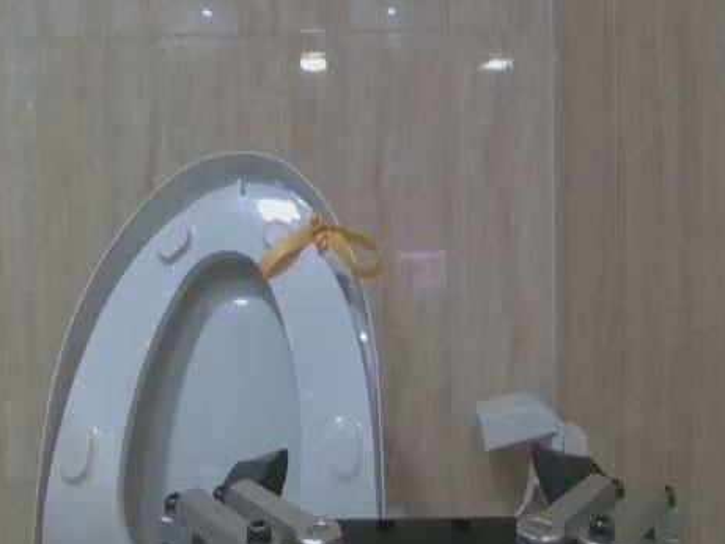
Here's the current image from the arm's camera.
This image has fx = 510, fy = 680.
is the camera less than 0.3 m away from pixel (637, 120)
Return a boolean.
False

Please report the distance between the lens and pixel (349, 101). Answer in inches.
36.3 in, roughly.

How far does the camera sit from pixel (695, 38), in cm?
About 46.5 cm from the camera.

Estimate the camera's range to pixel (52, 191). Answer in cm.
Maybe 94.9 cm.

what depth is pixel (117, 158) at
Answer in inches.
Maybe 37.1 in.

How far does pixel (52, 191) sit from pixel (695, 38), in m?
It comes to 0.998 m.

